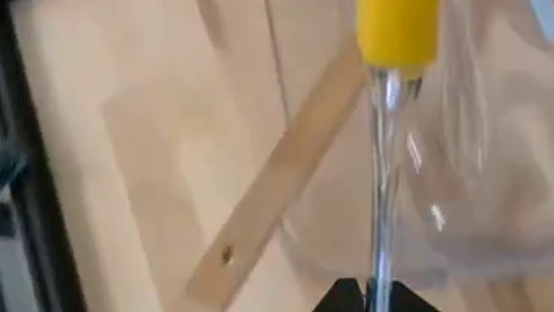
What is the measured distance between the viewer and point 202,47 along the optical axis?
332 millimetres

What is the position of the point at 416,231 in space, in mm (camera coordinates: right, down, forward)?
(69, 37, 253)

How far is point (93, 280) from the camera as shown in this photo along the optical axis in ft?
1.102

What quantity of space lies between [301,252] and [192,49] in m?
0.144

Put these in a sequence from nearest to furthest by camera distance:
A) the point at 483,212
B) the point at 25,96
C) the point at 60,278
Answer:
the point at 483,212 → the point at 60,278 → the point at 25,96

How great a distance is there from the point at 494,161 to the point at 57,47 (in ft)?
0.988

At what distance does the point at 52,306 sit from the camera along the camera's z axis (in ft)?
1.077

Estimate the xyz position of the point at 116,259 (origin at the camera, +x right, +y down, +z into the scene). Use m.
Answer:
(-0.099, 0.065, 0.331)

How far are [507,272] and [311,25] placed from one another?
0.168 meters

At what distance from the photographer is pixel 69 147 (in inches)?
14.38

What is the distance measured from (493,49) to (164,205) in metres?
0.202

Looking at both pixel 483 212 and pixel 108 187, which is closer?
pixel 483 212

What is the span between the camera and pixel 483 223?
240 mm

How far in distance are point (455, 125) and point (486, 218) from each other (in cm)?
4.8

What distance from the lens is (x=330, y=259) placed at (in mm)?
270

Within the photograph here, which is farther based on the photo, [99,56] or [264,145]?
[99,56]

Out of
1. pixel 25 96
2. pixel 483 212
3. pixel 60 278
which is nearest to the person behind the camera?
pixel 483 212

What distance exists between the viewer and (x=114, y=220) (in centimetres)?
33.7

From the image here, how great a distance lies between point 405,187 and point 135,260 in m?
0.170

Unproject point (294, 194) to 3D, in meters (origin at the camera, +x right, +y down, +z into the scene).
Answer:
(0.010, 0.021, 0.286)

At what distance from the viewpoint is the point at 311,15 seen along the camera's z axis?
11.91 inches

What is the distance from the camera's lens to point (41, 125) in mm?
380

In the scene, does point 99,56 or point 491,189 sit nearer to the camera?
point 491,189
